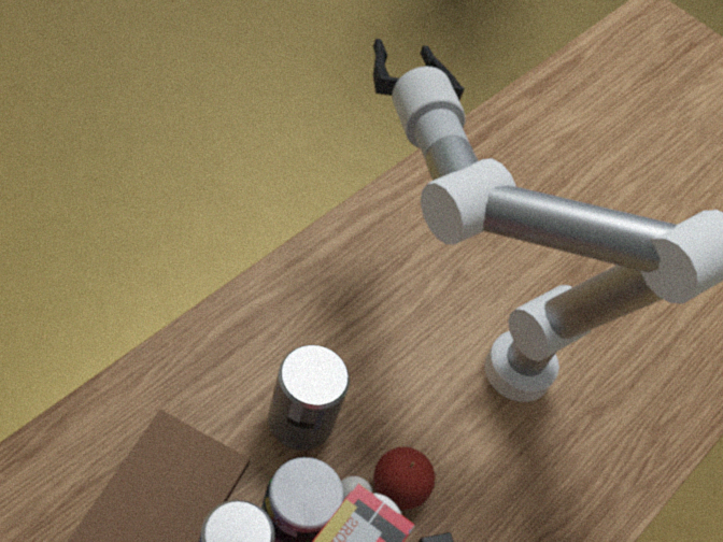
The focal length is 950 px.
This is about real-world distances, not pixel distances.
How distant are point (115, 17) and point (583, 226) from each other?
1799 millimetres

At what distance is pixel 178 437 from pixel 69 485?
120 millimetres

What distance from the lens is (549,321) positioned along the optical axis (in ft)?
3.31

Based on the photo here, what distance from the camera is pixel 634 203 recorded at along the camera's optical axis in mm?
1337

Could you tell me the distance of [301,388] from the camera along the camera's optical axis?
3.123 ft

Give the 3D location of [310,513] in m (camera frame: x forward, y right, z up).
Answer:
(0.885, -0.048, -0.227)

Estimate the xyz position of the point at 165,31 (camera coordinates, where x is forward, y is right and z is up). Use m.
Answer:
(2.341, -0.489, 0.597)

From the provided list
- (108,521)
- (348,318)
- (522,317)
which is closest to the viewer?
(108,521)

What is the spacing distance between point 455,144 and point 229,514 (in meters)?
0.41

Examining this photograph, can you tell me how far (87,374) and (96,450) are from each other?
0.83 m

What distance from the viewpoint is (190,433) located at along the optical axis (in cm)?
99.8

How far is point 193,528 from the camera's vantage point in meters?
0.94

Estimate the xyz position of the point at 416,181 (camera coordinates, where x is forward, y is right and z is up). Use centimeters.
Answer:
(128.6, 7.5, 12.2)

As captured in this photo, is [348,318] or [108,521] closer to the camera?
[108,521]

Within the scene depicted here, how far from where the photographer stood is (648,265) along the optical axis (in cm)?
83.6

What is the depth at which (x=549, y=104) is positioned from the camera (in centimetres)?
142.0

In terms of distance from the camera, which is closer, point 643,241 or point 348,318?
point 643,241

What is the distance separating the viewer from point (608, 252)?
2.765ft

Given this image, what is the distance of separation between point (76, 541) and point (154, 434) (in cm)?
13.3

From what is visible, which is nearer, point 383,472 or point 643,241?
point 643,241

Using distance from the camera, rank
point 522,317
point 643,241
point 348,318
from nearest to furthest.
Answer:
point 643,241
point 522,317
point 348,318

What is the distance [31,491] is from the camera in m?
0.95

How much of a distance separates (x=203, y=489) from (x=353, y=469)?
167 millimetres
